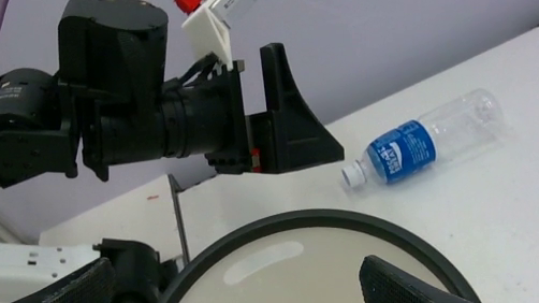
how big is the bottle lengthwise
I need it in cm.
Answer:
20.9 cm
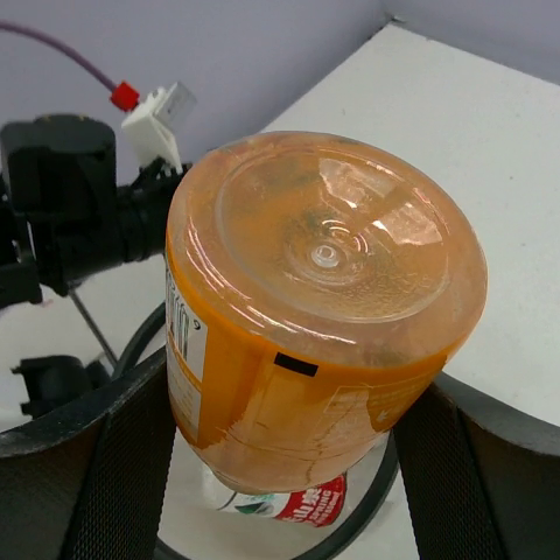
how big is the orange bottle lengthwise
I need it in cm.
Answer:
8.5 cm
